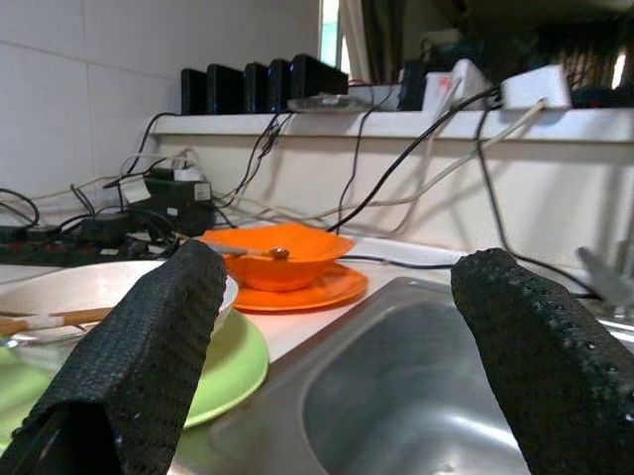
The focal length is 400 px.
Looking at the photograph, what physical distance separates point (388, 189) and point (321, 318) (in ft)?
0.931

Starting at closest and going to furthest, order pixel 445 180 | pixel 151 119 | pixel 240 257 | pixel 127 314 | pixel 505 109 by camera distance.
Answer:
1. pixel 127 314
2. pixel 240 257
3. pixel 505 109
4. pixel 445 180
5. pixel 151 119

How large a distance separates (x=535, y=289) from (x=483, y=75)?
0.577 metres

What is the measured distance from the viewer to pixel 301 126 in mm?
680

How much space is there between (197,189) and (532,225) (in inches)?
22.47

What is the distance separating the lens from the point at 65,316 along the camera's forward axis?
10.09 inches

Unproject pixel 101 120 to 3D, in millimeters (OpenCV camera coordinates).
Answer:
(-432, -231, 802)

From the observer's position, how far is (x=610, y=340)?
62 mm

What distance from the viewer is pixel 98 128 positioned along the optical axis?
799 millimetres

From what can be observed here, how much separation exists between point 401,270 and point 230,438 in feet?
1.319

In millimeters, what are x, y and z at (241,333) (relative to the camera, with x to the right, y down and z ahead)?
(-66, 88, 354)

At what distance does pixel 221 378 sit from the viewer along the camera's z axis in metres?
0.280

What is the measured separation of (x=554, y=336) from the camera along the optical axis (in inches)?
2.62

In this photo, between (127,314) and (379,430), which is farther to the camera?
(379,430)

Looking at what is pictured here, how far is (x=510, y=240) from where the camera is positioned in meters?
0.551

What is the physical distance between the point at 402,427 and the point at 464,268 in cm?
43.9

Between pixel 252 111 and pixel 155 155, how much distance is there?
230 mm

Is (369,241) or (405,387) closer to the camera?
(405,387)

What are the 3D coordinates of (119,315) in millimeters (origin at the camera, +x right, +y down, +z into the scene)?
(-34, 14, 68)

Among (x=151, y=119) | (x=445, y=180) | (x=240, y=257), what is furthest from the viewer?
(x=151, y=119)

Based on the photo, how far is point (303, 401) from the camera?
0.949 feet

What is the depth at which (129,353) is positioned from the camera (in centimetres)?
6.1

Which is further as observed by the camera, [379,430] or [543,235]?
[543,235]
